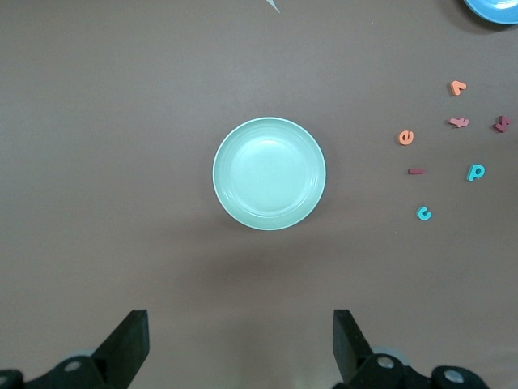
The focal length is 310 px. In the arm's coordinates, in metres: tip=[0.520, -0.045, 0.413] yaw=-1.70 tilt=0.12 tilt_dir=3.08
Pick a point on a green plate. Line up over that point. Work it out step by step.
Green plate: at (269, 169)
Spot straight below the gripper: (253, 185)
Offset right in the image ≈ 0.028 m
Offset up in the image ≈ 0.027 m
Image right, in the arm's axes = (cos(yaw), sin(yaw)) = (cos(-1.70), sin(-1.70)) = (-0.129, -0.992)
Image up, in the arm's axes = (-sin(yaw), cos(yaw)) = (0.992, -0.129)
Move = offset right · image right + offset up · image up = 0.028 · (-0.129, -0.992) + 0.027 · (0.992, -0.129) = (0.023, -0.031) m
Goal = tip + move = (0.520, -0.045) + (0.023, -0.031) = (0.543, -0.076) m
Length of the move = √(0.023² + (-0.031)²) = 0.039 m
Lined up before moving (within 0.02 m)? 0.039 ≥ 0.02, so no
